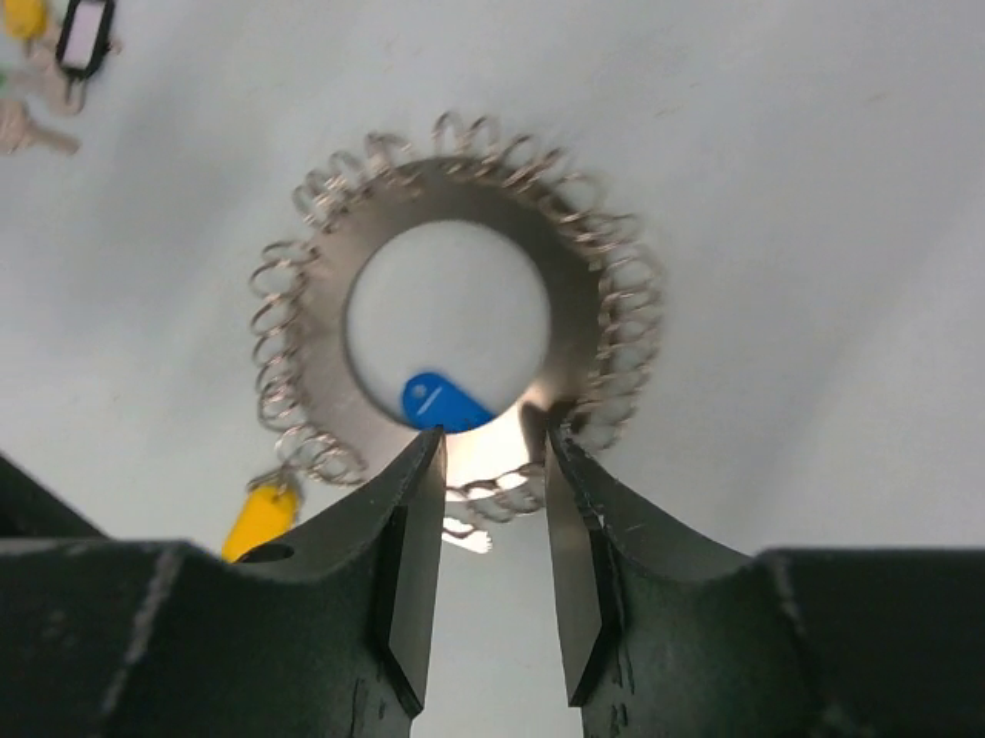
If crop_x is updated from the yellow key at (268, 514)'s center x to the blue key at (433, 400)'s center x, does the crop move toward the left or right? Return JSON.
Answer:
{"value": "right"}
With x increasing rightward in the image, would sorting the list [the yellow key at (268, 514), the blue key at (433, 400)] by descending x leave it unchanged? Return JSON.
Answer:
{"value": "no"}
